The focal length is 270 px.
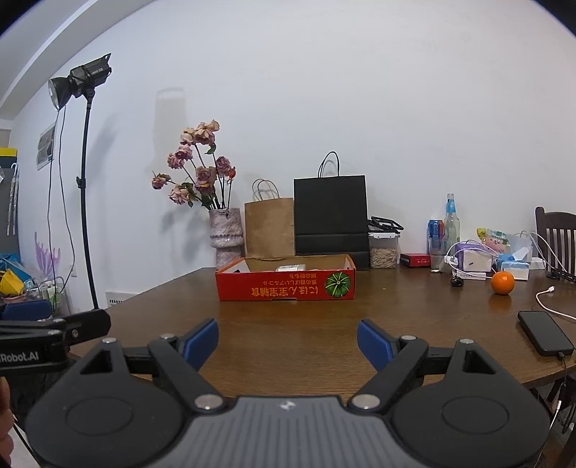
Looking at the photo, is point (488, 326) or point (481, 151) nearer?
point (488, 326)

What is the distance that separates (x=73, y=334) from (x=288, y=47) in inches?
50.12

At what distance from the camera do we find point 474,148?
82.7 centimetres

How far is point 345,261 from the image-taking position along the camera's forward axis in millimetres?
806

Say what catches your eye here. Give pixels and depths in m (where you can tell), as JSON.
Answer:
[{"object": "black phone", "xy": [544, 333]}, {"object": "red cardboard box", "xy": [286, 284], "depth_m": 0.609}]

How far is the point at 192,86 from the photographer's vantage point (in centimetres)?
103.3

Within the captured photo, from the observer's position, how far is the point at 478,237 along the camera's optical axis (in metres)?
0.87

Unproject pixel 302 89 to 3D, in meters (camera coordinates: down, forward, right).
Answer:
(-0.697, 0.942, 0.053)

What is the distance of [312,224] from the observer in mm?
925

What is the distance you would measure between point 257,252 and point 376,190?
0.51m

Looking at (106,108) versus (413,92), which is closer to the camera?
(413,92)

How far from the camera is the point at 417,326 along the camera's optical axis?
418mm

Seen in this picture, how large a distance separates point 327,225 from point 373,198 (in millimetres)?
227

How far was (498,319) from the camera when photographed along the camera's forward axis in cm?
38.4

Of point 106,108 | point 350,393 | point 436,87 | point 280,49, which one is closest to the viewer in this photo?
point 350,393

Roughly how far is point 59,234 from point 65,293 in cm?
43.7

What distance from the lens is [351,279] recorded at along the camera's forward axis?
588 mm

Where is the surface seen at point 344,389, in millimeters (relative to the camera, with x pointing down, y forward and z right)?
(149, 277, 63)
